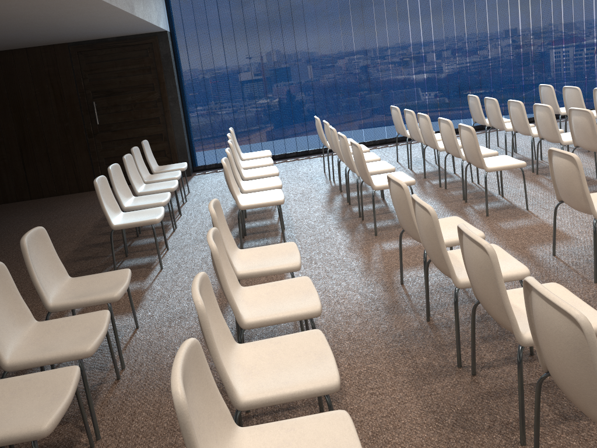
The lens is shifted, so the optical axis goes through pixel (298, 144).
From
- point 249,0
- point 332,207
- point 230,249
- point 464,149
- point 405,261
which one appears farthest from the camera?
point 249,0

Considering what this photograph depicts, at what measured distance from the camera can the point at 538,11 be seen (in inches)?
364

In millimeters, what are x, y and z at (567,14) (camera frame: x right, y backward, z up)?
(4899, -9304, 2380)

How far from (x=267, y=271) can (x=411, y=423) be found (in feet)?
4.00

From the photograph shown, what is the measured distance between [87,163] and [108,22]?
322 cm

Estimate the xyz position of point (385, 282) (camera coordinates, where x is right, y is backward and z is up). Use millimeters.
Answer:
(666, -3906, -1047)

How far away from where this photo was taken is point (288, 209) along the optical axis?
6.10 m

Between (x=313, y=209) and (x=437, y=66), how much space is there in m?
4.50

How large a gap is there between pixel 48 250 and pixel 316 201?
11.3ft

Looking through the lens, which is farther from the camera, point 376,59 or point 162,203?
point 376,59

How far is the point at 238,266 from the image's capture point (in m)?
3.36

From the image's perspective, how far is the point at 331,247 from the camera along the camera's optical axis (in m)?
4.75

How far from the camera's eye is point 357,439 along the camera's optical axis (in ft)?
5.71

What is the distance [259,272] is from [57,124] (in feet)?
21.1

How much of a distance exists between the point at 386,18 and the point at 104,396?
751 cm

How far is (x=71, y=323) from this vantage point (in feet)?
9.39

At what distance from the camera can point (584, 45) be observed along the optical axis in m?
9.45

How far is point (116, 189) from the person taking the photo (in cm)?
525

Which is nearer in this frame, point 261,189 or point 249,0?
point 261,189

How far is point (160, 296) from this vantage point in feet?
13.6

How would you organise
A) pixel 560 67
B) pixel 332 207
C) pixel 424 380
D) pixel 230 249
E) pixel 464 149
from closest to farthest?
pixel 424 380 → pixel 230 249 → pixel 464 149 → pixel 332 207 → pixel 560 67

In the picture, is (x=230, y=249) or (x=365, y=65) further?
(x=365, y=65)

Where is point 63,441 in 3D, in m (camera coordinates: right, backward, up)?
(-1.20, -2.60, -1.51)
